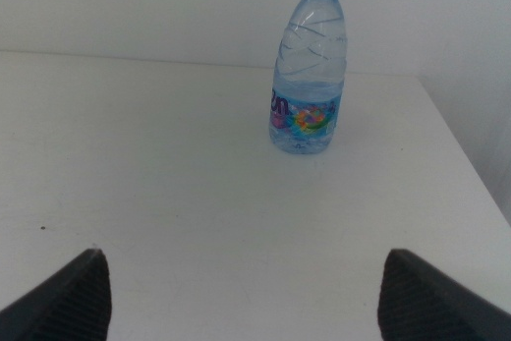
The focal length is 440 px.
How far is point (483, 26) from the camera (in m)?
0.568
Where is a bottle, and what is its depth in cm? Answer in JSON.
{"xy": [308, 76], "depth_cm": 39.3}
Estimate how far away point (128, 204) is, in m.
0.374
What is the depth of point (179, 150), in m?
0.442
